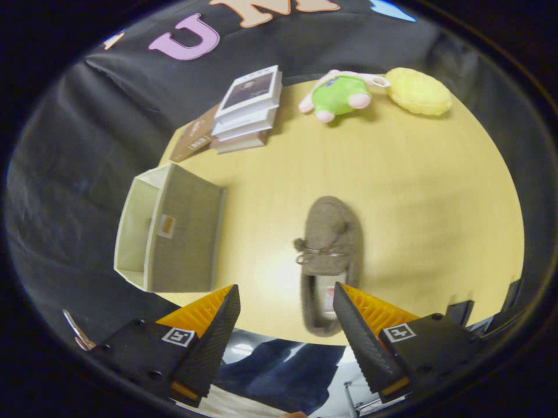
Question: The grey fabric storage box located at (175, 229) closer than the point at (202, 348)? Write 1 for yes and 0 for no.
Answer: 0

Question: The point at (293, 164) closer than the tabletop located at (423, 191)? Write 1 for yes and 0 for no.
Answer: 0

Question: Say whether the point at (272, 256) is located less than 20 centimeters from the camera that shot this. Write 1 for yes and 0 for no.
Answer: 0

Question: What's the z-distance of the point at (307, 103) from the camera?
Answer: 40.2 centimeters.

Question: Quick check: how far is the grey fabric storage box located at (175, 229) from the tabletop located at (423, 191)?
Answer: 44.4 centimeters.

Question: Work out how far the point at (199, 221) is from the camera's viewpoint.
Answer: 36.6 centimeters.

